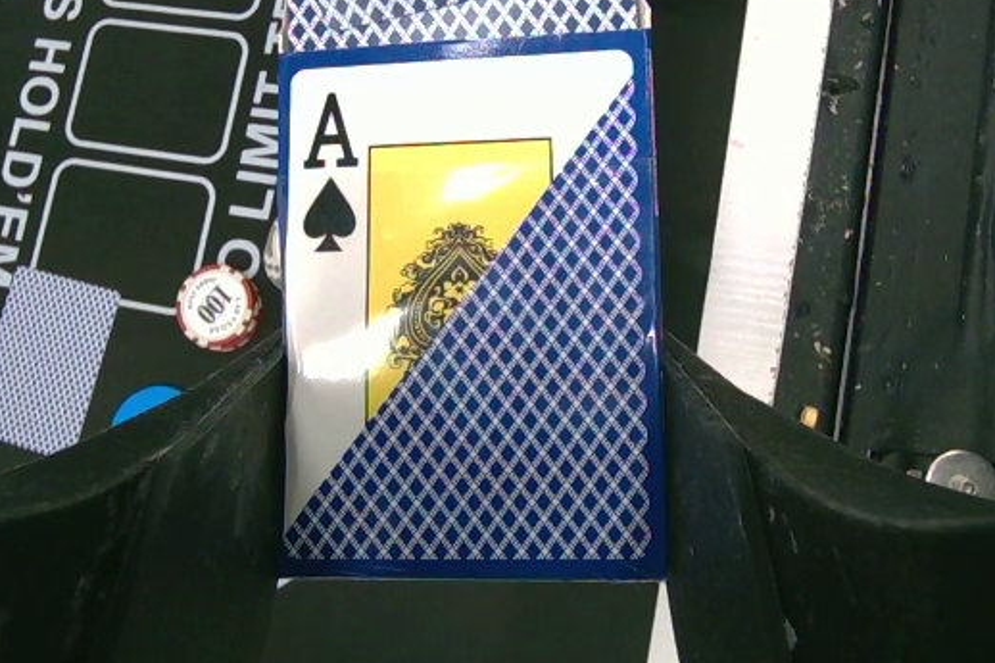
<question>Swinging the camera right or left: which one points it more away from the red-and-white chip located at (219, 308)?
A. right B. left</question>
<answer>A.</answer>
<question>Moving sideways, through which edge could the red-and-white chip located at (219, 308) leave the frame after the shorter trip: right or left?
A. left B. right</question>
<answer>A.</answer>
